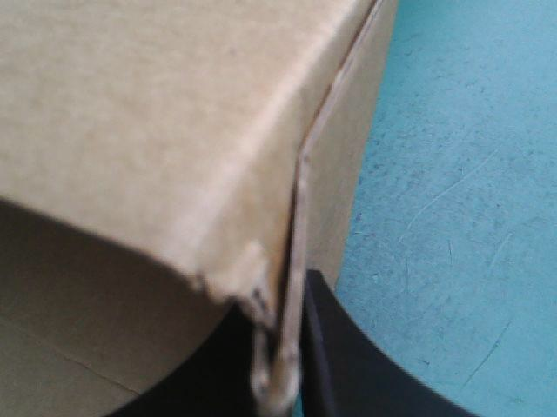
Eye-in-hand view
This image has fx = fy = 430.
Say whether the point at <447, 67> is located less than 500 mm from the camera that shot this. (Y/N)
Answer: Y
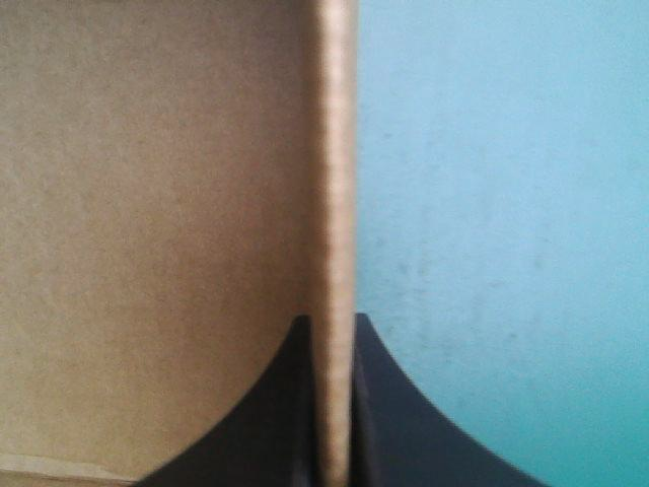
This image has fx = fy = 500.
Say whether the point at <445, 217> is located less than 400 mm from the camera that shot this. (Y/N)
Answer: Y
